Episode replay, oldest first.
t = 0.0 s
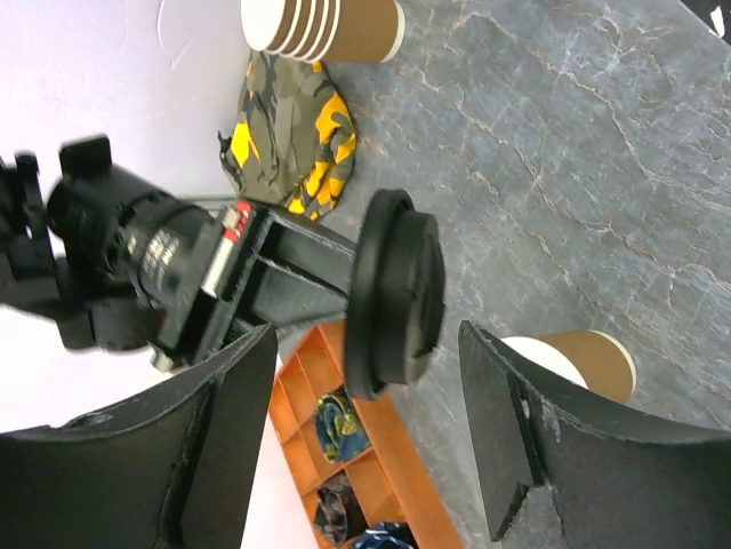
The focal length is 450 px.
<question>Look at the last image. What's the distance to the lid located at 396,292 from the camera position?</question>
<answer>approx. 151 mm</answer>
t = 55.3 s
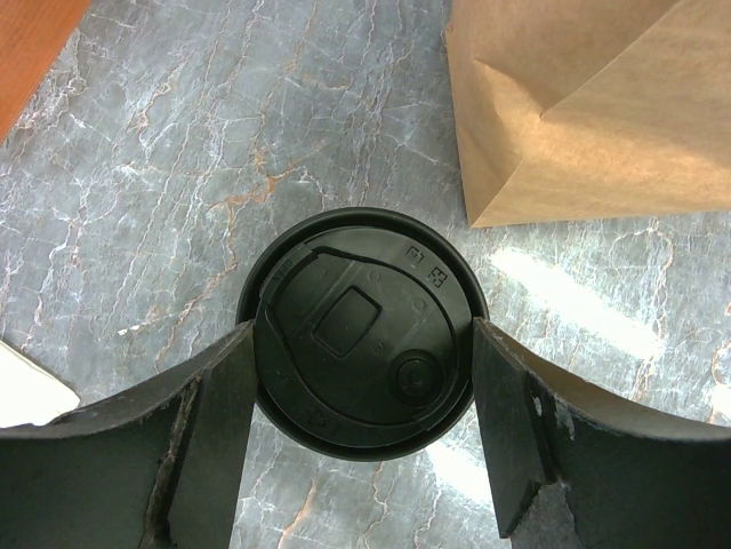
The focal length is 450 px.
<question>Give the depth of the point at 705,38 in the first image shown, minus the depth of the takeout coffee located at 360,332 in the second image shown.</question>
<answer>123 mm</answer>
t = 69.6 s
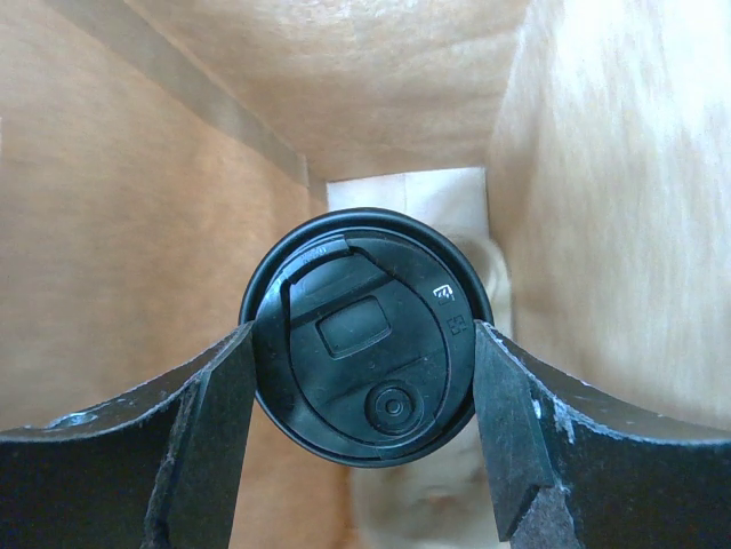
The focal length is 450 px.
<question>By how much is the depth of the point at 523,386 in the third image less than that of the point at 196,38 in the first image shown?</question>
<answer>524 mm</answer>
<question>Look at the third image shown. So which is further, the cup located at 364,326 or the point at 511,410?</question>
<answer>the cup located at 364,326</answer>
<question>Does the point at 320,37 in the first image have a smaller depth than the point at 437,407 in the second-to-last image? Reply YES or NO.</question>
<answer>NO</answer>
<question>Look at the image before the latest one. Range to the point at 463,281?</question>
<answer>approx. 153 mm</answer>
